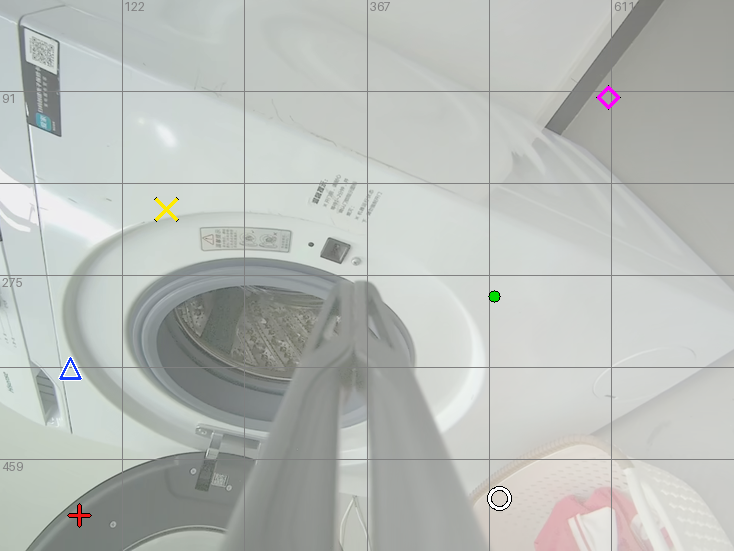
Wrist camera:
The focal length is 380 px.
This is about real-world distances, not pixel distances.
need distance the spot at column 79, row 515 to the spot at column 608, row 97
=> approx. 114 cm
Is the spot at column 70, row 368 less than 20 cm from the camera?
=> nope
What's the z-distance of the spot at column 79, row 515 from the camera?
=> approx. 46 cm
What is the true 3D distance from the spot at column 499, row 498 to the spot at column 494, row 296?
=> approx. 36 cm
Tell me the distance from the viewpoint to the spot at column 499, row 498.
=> approx. 54 cm
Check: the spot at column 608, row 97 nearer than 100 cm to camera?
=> yep
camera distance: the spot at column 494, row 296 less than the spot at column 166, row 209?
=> nope
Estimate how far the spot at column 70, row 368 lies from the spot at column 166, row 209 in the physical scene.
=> approx. 30 cm
